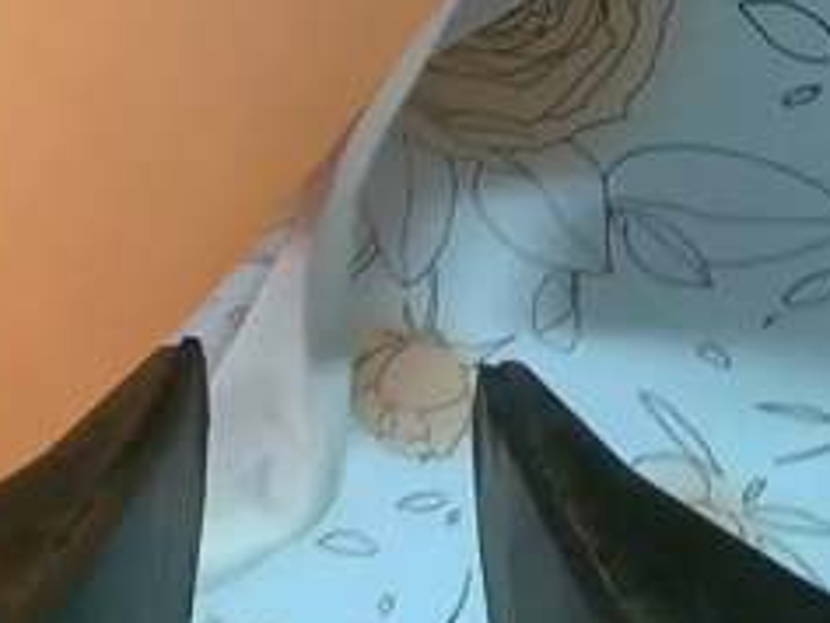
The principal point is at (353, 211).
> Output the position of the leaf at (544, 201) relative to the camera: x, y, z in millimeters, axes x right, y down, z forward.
21, -1, 150
